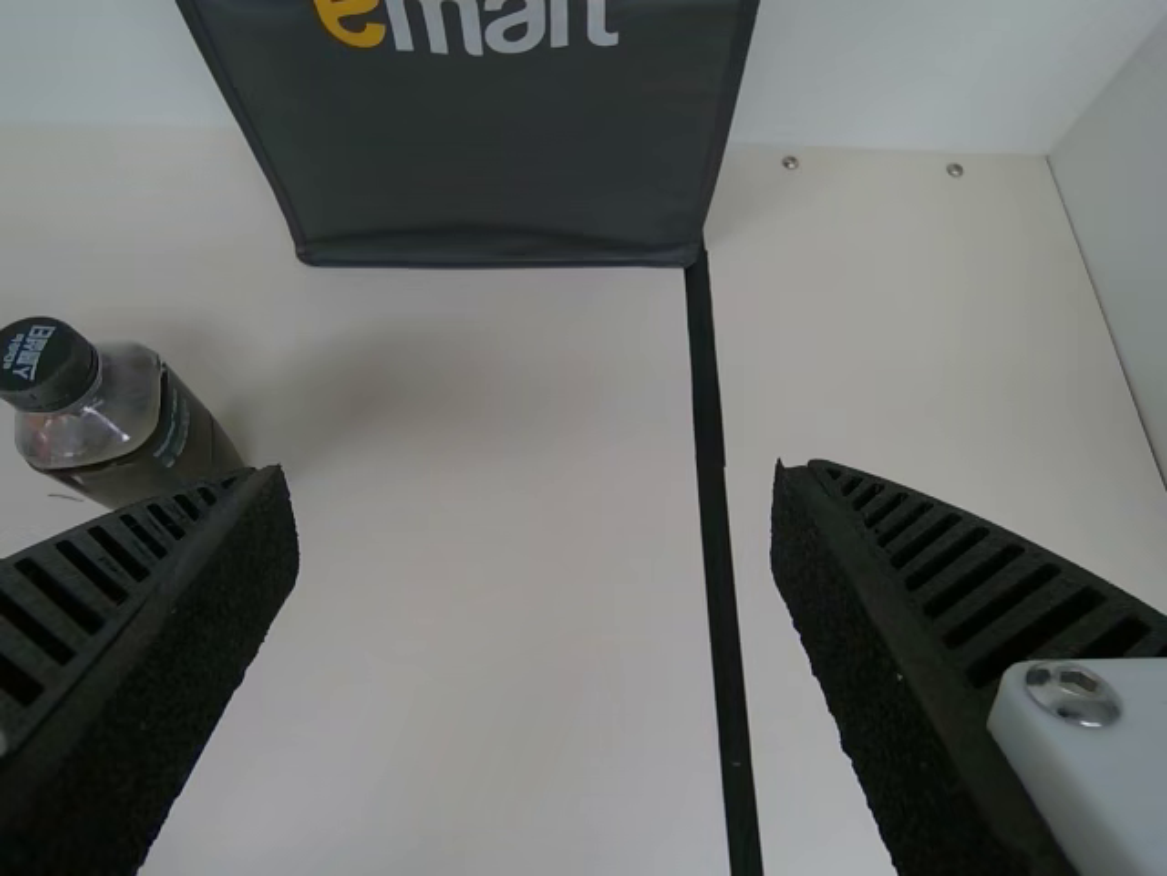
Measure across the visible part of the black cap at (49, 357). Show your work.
Physical span ~ 4.1 cm
Opposite edges: (49, 318), (49, 411)
Apparent span = 411 - 318 = 93 px
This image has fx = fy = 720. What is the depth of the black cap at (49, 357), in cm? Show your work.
Distance from the camera = focal length * physical span / apparent span = 720 * 4.1 / 93 = 31.7 cm
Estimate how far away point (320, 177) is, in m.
0.455
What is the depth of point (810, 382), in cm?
50.1
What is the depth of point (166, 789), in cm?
7.7
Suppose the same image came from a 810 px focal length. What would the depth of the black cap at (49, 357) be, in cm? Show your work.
Distance from the camera = focal length * physical span / apparent span = 810 * 4.1 / 93 = 35.7 cm
